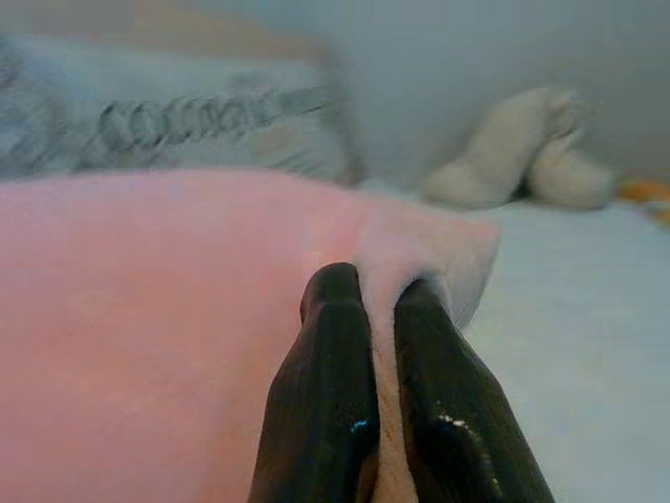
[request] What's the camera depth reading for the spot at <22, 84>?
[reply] 45.7 cm.
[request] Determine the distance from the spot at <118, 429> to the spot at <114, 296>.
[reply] 3.8 cm.
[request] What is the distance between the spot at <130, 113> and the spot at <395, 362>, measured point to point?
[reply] 61.2 cm.
